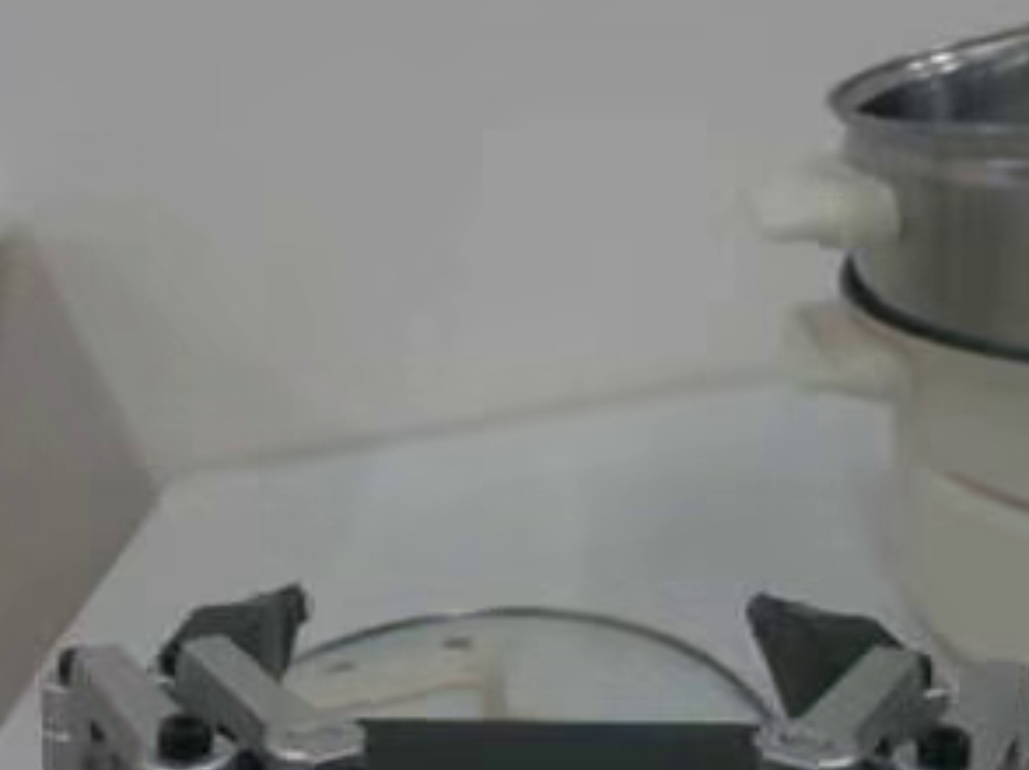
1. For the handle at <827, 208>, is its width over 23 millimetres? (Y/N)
Y.
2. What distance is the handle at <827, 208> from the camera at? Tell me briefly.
It's roughly 412 millimetres from the lens.
